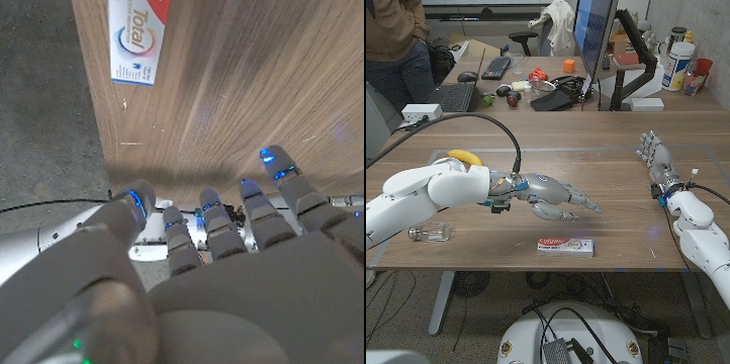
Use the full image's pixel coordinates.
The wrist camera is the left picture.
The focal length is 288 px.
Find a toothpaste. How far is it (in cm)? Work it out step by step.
Pixel: (139, 7)
Edge pixels: (108, 10), (167, 10)
Size in pixels = 167 − 108 = 59 px
Physical size ≈ 3.5 cm
Depth = focal length × physical size / size in pixels = 288 × 3.5 / 59 = 17.1 cm
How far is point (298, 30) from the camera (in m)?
0.215
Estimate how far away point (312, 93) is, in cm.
28.1
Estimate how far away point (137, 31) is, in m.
0.185
